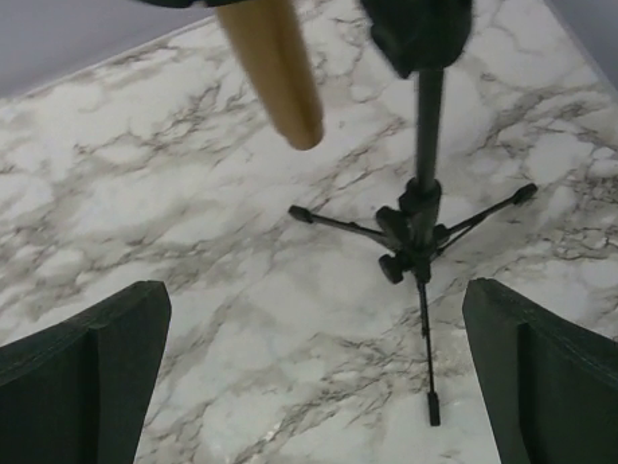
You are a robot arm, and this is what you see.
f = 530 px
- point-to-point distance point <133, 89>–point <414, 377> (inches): 15
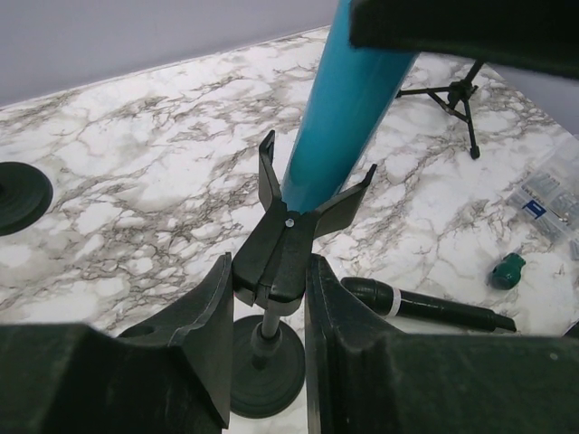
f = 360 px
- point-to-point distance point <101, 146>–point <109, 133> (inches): 1
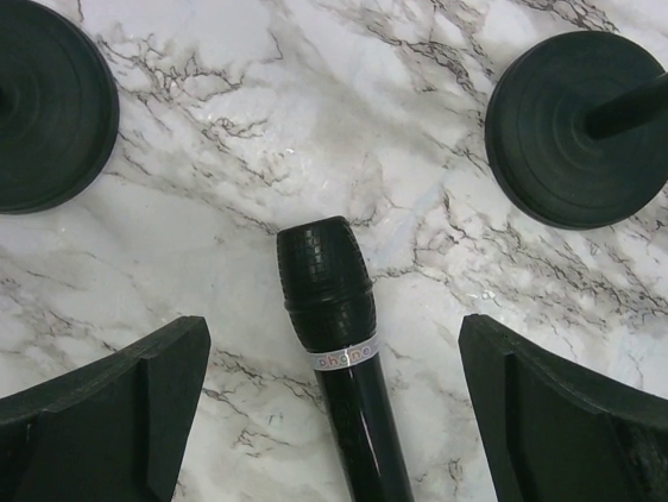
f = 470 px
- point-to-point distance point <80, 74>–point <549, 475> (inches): 11
